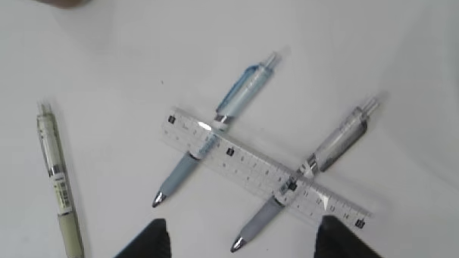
For the TCP to aim directly at the blue pen near 256,75, the required in-plane correction is 1.4cm to the right and 1.5cm up.
The left/right displacement of the grey pen near 352,128 relative to the tool tip is 7.5cm to the right.
The gap from the gripper tips to the ruler is around 14.3cm.
